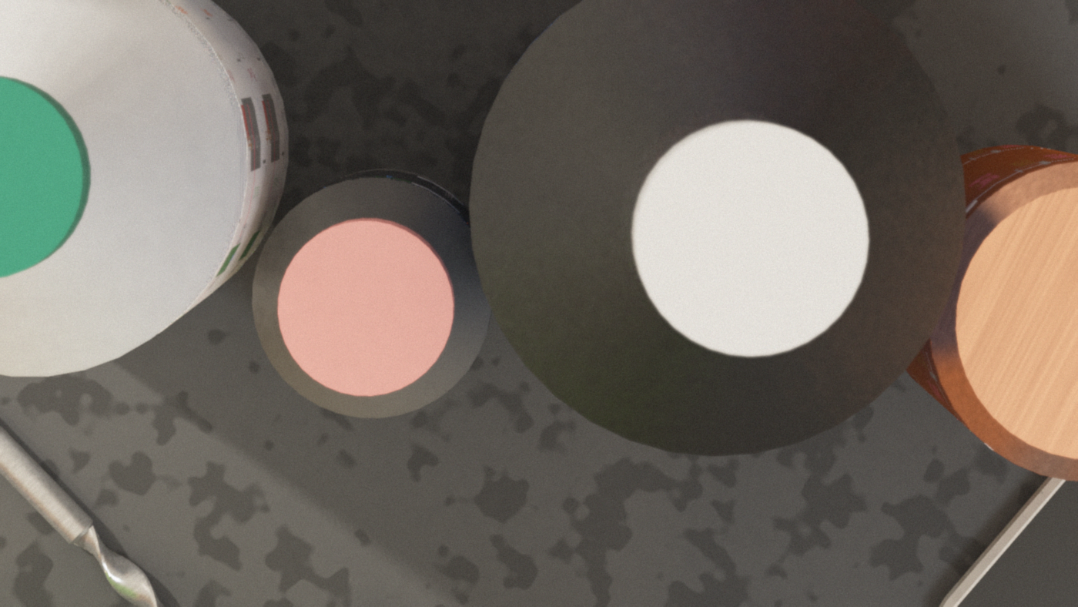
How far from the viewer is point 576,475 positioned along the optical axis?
0.91 meters

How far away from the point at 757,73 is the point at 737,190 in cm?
7.8

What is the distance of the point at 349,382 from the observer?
0.81 metres

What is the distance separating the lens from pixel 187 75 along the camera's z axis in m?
0.75

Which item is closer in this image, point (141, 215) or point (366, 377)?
point (141, 215)

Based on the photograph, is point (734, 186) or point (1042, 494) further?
point (1042, 494)

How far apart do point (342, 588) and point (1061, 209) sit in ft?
0.65

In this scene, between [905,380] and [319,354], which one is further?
[905,380]

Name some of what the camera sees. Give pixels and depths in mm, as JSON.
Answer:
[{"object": "bottle", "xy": [372, 294], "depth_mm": 808}]

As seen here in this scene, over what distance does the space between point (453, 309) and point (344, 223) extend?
2.4 cm

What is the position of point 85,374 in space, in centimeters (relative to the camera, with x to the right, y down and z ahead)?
(-8.7, 1.4, 91.0)

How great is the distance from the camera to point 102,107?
2.375ft

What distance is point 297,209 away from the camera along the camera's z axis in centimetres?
83.6

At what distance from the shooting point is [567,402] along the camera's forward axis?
723mm

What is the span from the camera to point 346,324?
808mm

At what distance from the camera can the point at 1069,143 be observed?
90.7cm

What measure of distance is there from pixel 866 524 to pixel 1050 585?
37 millimetres

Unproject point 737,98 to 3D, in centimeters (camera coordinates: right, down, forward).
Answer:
(2.8, -2.9, 67.3)
